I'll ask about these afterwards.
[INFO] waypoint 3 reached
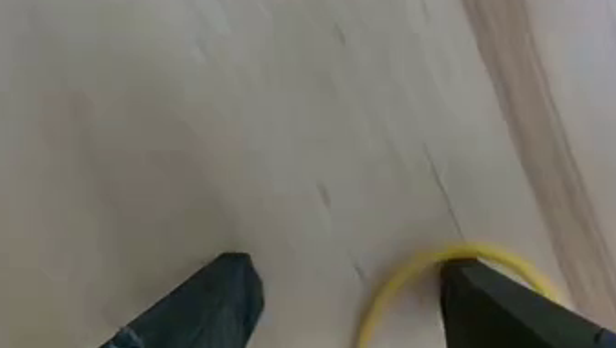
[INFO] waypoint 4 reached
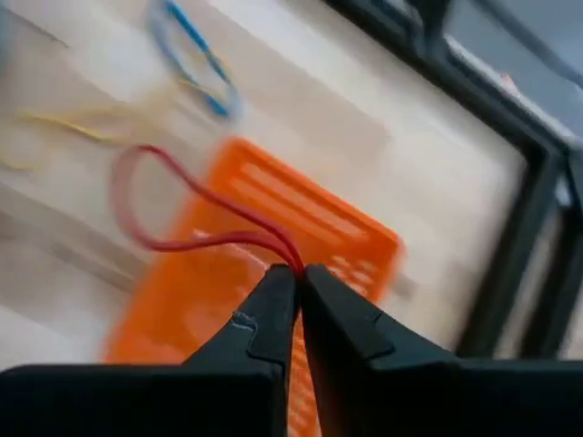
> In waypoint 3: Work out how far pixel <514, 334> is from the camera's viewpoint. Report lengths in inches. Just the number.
3.1
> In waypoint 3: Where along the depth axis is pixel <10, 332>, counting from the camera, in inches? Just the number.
3.8
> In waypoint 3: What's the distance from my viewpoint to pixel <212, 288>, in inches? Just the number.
3.4
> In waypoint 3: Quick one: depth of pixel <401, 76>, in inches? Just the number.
3.9
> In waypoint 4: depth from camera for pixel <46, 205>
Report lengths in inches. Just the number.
8.4
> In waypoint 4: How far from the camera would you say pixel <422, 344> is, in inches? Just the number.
2.6
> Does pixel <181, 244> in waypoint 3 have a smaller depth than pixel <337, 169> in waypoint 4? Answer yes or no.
yes
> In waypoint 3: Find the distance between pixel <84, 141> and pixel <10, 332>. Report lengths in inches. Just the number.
1.4
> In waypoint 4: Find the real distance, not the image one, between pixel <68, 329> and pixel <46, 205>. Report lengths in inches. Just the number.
2.8
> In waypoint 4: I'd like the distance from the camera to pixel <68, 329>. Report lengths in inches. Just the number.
8.4
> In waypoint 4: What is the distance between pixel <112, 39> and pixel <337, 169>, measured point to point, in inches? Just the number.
6.5
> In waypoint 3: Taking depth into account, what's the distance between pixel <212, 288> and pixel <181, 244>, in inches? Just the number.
0.6
